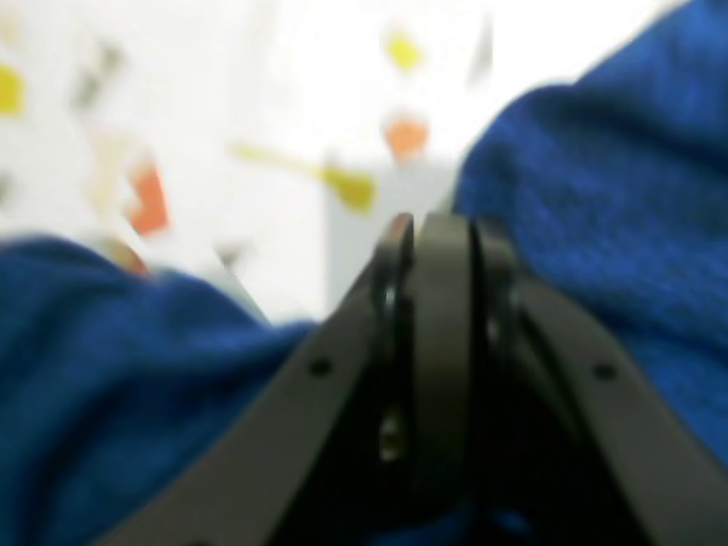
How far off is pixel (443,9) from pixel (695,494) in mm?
97mm.
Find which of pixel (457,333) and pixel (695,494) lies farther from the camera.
Pixel (457,333).
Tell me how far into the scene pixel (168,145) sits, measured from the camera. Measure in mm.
139mm.
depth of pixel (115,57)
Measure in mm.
138mm.
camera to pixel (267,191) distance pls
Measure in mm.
136mm.
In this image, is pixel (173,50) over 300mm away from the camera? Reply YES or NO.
NO.
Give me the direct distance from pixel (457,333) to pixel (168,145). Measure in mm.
76mm.
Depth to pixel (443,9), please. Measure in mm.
124mm.
